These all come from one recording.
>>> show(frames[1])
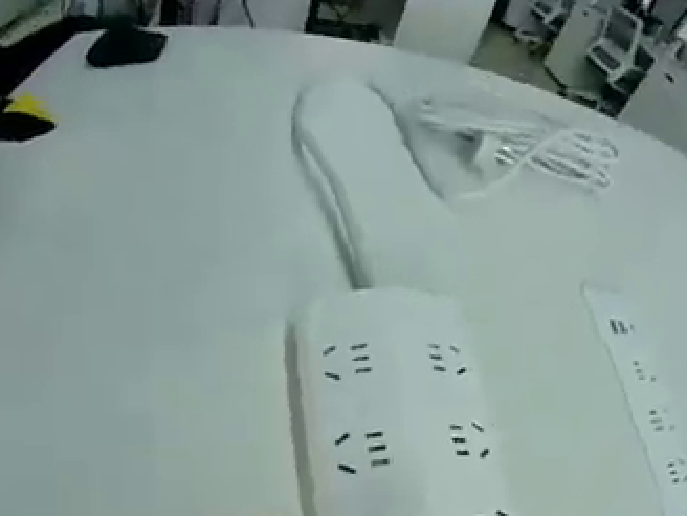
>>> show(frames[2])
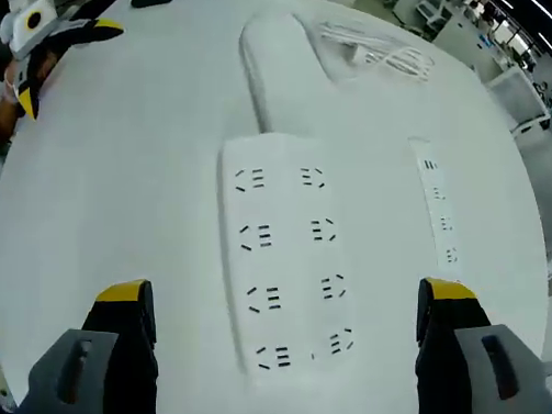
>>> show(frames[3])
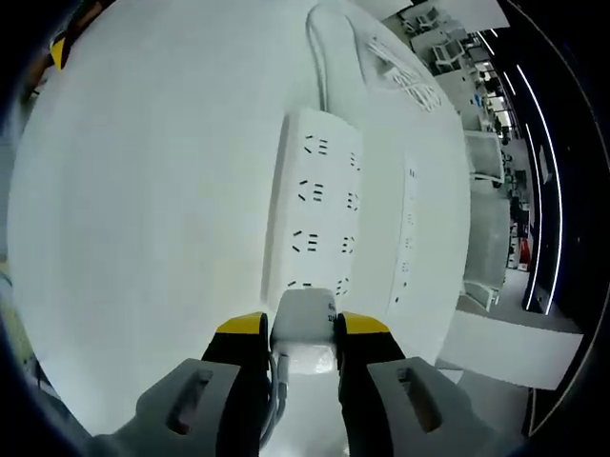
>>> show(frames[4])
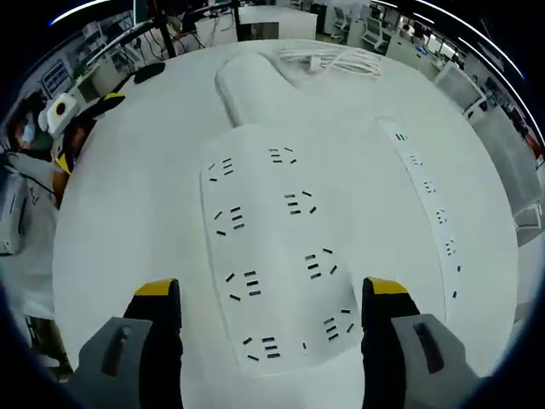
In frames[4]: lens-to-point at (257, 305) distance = 98 millimeters
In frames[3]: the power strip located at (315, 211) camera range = 179 millimeters
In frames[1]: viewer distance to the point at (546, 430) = 226 millimeters
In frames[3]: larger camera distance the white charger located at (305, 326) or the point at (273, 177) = the point at (273, 177)
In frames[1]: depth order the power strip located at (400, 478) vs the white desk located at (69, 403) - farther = the white desk
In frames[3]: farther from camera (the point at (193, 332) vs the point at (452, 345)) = the point at (452, 345)
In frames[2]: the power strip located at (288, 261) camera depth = 161 millimeters
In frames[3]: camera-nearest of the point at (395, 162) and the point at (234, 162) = the point at (234, 162)
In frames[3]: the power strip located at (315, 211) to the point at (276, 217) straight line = 36 millimeters
